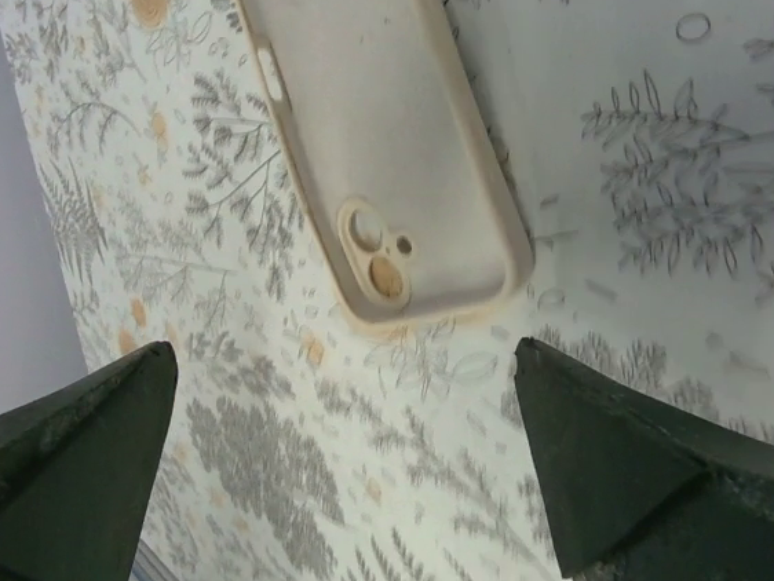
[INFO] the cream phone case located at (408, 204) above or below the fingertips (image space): above
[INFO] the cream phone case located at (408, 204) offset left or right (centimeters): right: 2
